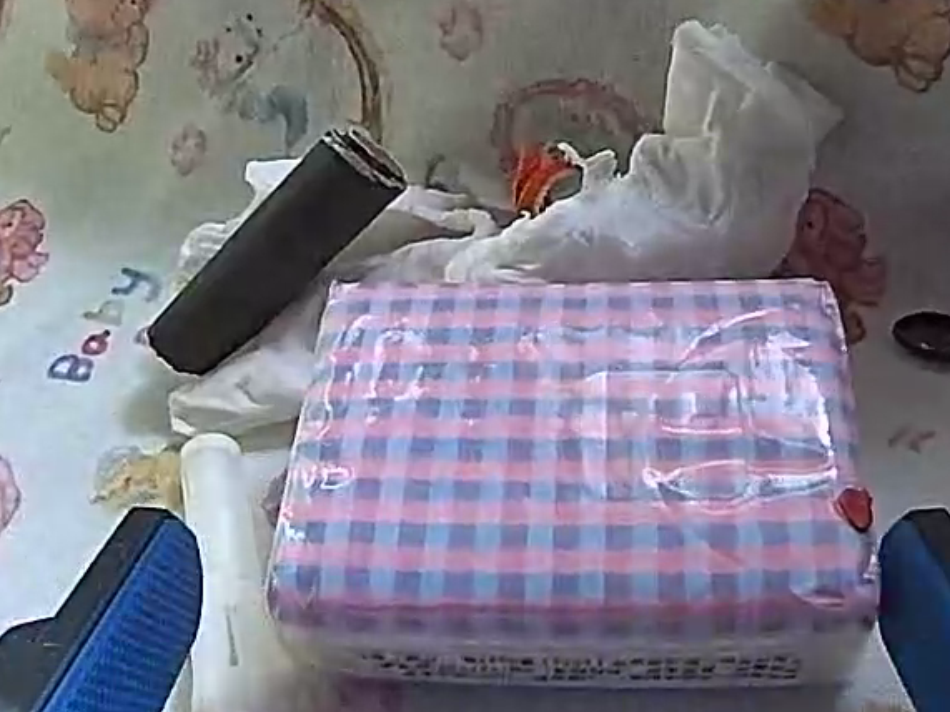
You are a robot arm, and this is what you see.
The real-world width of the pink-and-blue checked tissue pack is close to 0.07 meters.
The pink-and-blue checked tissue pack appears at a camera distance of 0.12 meters.
